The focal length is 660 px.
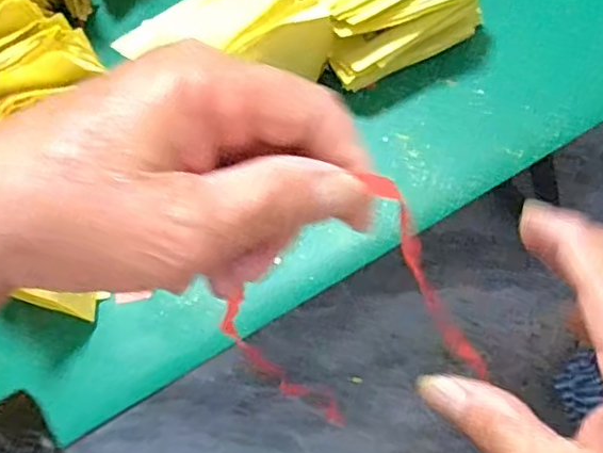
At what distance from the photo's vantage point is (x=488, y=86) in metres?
0.588

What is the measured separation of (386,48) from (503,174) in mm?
148

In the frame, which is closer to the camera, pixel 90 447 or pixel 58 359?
pixel 58 359

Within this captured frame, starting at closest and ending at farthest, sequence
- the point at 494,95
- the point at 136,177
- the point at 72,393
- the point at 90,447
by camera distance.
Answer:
1. the point at 136,177
2. the point at 72,393
3. the point at 494,95
4. the point at 90,447

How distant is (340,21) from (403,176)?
0.141 m

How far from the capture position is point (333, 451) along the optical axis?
1.171 meters

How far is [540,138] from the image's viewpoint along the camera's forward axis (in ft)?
1.842

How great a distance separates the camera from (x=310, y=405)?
1.202 metres

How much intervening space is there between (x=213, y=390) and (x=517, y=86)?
0.842m

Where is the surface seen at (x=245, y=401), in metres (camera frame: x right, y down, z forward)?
(-0.100, 0.315, 1.213)

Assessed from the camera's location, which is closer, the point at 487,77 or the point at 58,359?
the point at 58,359

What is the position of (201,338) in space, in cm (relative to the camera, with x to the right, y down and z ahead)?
(-7.8, 8.8, 52.9)

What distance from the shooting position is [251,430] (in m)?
1.205

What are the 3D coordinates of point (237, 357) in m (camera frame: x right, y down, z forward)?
(-0.118, 0.240, 1.231)

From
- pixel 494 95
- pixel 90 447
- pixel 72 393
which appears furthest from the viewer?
pixel 90 447

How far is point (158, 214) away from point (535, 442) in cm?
14.9

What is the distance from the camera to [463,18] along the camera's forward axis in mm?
572

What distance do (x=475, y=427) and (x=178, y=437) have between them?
3.458 feet

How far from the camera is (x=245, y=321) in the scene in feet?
1.783

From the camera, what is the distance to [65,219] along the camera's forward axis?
0.171 m

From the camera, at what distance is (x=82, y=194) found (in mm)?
170

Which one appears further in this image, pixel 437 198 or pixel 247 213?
pixel 437 198
